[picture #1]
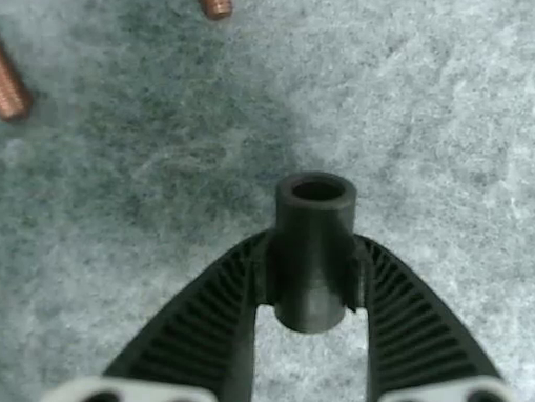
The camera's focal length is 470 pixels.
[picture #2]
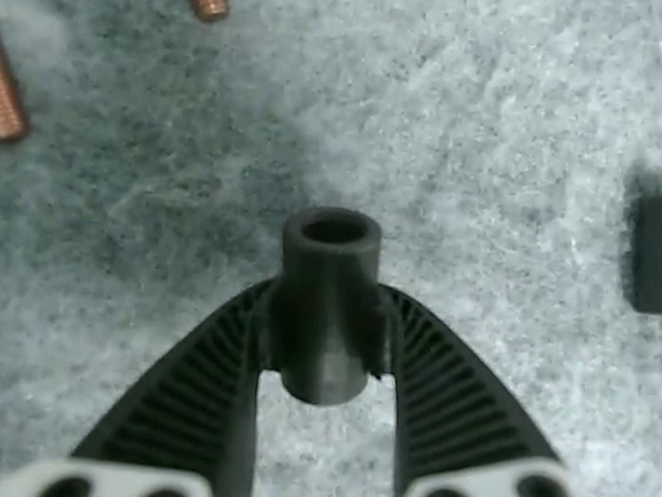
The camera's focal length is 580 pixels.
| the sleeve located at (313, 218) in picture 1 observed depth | 0.10 metres |
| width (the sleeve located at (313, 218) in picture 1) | 0.02 metres |
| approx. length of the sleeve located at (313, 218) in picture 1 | 0.04 metres |
